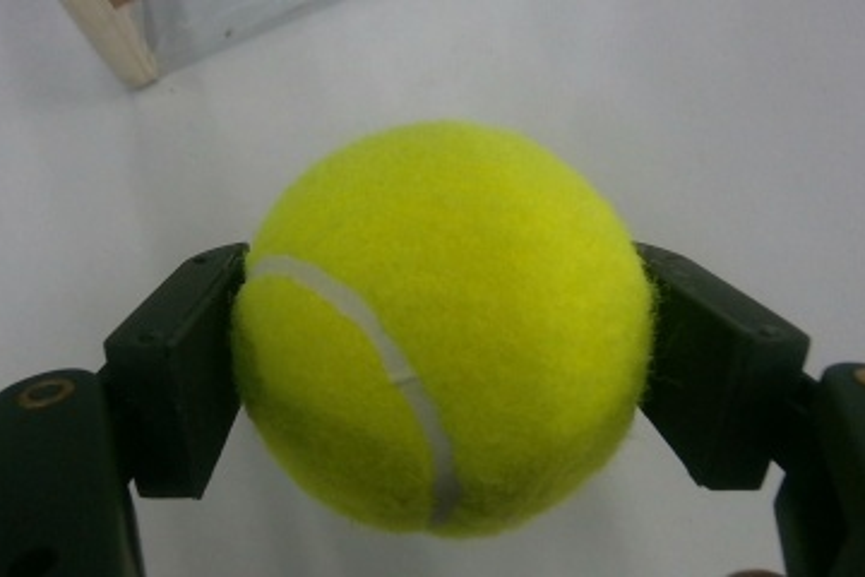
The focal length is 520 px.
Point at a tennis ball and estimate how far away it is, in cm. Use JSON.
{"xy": [440, 323], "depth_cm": 7.0}
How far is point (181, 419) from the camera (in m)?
0.072
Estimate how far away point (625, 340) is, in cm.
7.7
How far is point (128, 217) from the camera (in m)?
0.163
